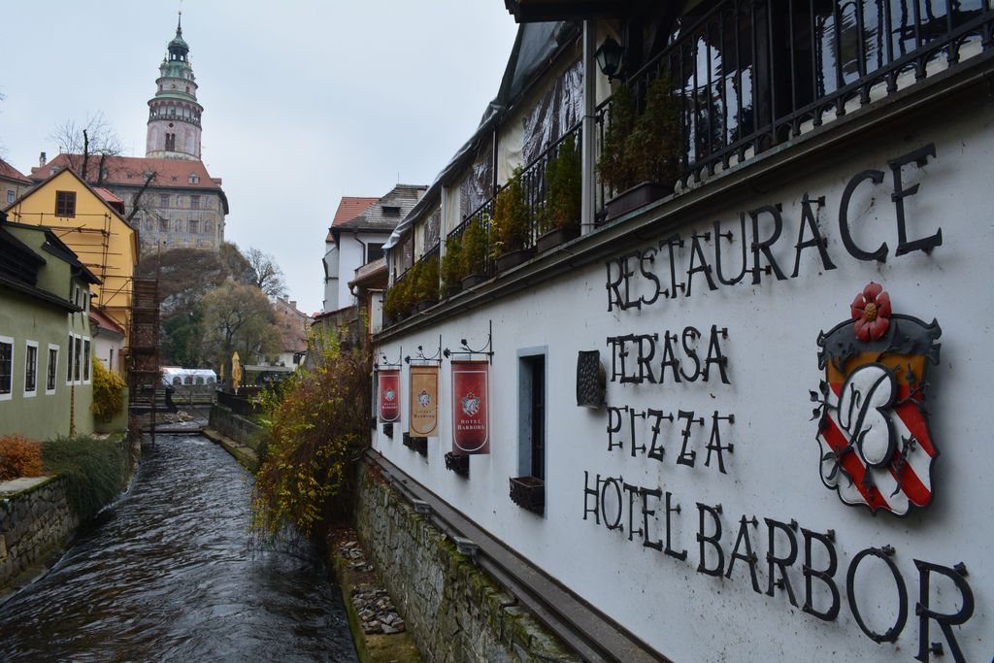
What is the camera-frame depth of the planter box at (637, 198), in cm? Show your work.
Opposite edges: (606, 213), (668, 186)
Actual size across the view ≈ 40.1 cm
Size in pixels = √((668 - 606)² + (213 - 186)²) = 68 px
Focal length ≈ 720 px
Depth = focal length × actual size / size in pixels = 720 × 40.1 / 68 = 424.6 cm
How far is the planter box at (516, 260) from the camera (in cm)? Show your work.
Opposite edges: (495, 266), (532, 250)
Actual size across the view ≈ 36.3 cm
Size in pixels = √((532 - 495)² + (266 - 250)²) = 40 px
Depth = focal length × actual size / size in pixels = 720 × 36.3 / 40 = 653.4 cm
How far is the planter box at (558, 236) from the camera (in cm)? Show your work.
Opposite edges: (535, 245), (579, 226)
Actual size across the view ≈ 36.0 cm
Size in pixels = √((579 - 535)² + (245 - 226)²) = 48 px
Depth = focal length × actual size / size in pixels = 720 × 36.0 / 48 = 540.0 cm
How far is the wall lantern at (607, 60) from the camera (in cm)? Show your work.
Opposite edges: (609, 37), (609, 79)
Actual size across the view ≈ 30.4 cm
Size in pixels = 79 - 37 = 42 px
Depth = focal length × actual size / size in pixels = 720 × 30.4 / 42 = 521.1 cm
